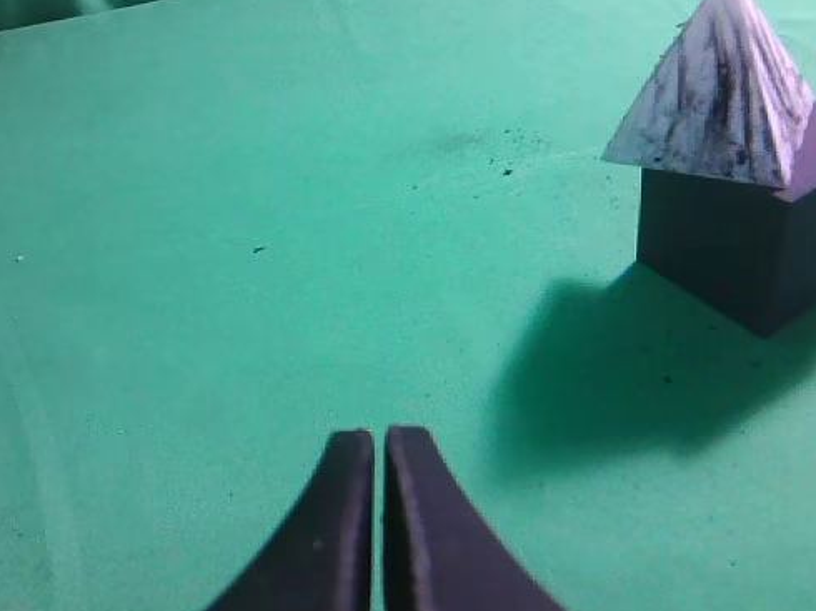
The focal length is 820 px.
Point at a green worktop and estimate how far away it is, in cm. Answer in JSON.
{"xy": [202, 272], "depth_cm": 39.3}
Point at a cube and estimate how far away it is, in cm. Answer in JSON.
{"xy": [766, 228], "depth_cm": 27.6}
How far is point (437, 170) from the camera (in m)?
0.42
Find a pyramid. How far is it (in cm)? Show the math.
Pixel: (716, 89)
Endpoints: (661, 58), (800, 147)
Size in pixels = √((800 − 661)² + (147 − 58)²) = 165 px
Actual size ≈ 5.6 cm
Distance from the camera = focal length × actual size ÷ size in pixels = 820 × 5.6 ÷ 165 = 27.8 cm
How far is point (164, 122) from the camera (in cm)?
51.8
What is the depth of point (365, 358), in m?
0.33
